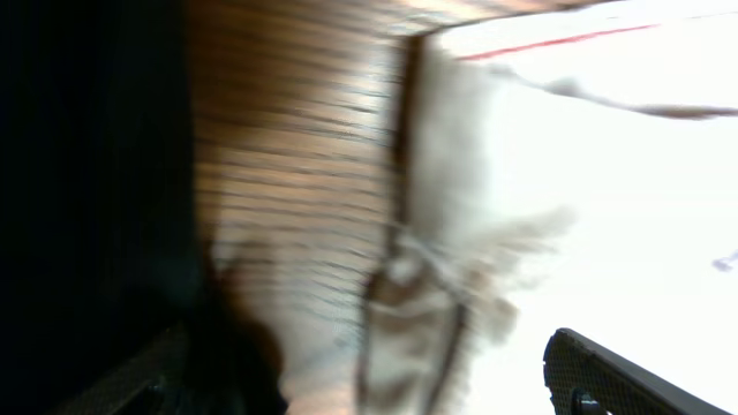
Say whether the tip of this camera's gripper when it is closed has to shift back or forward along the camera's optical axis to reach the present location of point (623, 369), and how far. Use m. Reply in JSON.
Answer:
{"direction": "back", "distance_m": 0.025}

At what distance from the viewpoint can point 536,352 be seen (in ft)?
0.466

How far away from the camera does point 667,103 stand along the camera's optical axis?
11.0 cm

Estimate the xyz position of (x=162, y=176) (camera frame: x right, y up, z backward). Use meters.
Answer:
(-0.053, 0.008, -0.094)

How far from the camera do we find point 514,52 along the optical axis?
9.7 centimetres

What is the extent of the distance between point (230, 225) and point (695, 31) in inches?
5.48

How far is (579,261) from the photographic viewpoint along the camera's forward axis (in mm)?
128

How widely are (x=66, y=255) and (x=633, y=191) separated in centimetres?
16.7

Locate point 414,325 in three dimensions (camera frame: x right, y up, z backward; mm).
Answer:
(15, -40, -127)

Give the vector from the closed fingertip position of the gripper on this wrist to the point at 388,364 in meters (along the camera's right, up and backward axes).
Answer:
(0.007, -0.021, -0.036)

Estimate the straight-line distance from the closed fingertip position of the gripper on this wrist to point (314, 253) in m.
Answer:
0.030

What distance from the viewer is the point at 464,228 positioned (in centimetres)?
11.5

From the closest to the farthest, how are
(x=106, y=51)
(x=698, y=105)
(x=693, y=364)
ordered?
(x=106, y=51), (x=698, y=105), (x=693, y=364)

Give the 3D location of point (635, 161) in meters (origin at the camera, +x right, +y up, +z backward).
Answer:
(0.083, 0.015, -0.116)

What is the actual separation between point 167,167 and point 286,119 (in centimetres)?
3.2

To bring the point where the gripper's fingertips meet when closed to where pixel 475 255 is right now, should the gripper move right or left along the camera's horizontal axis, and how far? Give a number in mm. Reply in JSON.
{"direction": "right", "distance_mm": 34}

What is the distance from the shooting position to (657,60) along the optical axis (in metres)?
0.104

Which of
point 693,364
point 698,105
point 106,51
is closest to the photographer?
point 106,51

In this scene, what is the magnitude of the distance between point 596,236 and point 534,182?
0.034m

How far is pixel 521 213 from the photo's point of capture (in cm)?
11.6

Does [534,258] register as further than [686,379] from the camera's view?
No

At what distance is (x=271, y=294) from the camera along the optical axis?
11.3cm

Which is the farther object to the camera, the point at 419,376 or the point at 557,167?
the point at 419,376

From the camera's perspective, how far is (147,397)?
3.14 inches

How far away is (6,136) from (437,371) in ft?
0.467

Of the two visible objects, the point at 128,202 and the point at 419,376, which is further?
the point at 419,376
